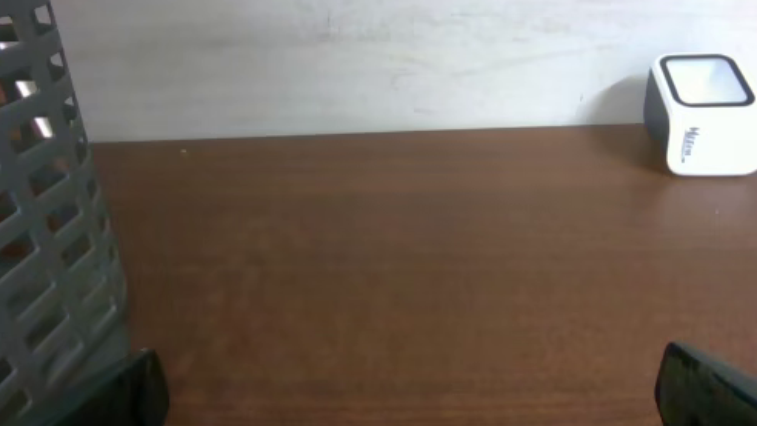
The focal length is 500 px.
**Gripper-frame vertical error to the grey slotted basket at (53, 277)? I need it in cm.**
down: 8

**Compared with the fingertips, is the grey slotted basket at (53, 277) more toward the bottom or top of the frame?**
top

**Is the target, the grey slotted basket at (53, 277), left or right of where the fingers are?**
left

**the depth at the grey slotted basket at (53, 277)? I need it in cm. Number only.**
26

